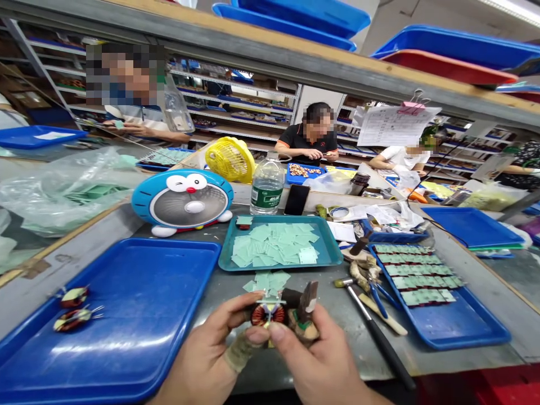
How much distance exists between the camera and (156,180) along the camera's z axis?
1.510 ft

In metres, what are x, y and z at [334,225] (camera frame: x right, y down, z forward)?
(0.243, 0.116, 0.643)

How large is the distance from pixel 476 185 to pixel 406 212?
1219mm

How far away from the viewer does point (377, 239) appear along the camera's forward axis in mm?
606

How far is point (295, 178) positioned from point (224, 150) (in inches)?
16.95

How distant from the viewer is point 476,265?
44.4cm

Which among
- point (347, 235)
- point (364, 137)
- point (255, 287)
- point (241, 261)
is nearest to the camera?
point (364, 137)

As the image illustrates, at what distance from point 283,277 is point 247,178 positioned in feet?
1.771

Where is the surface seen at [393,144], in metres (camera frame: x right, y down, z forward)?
(0.268, -0.169, 0.346)

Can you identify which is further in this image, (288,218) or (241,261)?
(288,218)

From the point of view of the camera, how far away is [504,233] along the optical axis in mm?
635

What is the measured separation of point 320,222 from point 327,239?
0.321 ft

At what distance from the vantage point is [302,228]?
2.054ft

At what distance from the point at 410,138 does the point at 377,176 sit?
0.715 m

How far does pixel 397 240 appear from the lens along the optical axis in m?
0.616

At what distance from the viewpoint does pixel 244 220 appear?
608mm

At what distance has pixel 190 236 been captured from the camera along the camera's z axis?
23.32 inches

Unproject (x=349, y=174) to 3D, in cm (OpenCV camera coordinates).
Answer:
(54.8, -25.6, 115.0)

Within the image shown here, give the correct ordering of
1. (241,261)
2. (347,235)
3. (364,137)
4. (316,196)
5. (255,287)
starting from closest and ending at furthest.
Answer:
(364,137), (255,287), (241,261), (347,235), (316,196)

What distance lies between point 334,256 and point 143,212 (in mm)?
528

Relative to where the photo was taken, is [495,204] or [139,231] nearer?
[139,231]

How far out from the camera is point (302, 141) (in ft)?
4.086

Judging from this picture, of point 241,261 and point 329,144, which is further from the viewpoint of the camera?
point 329,144
